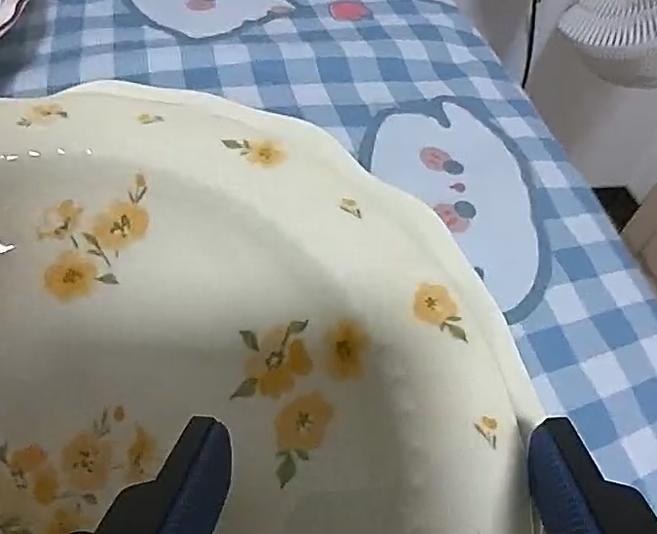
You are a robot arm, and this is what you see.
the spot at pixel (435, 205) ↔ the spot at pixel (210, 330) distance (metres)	0.102
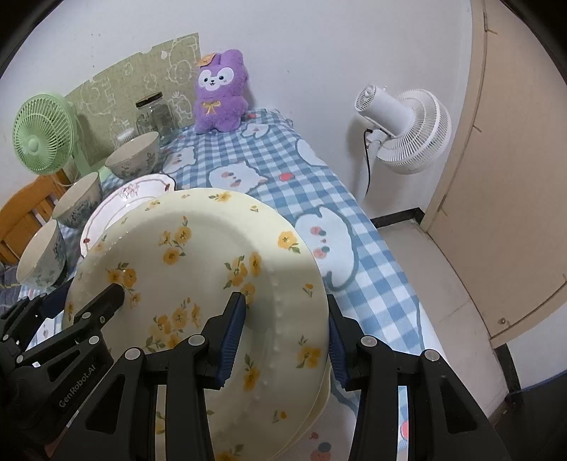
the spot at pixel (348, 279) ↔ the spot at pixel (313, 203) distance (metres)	0.112
